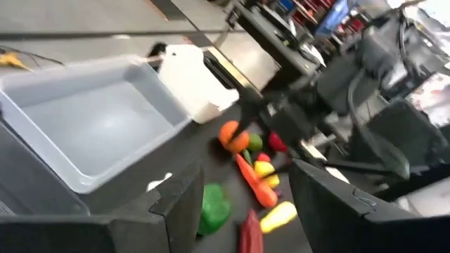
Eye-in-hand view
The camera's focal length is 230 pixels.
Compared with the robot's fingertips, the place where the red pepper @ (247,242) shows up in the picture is lower.
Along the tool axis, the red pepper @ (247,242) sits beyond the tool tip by 21.8cm.
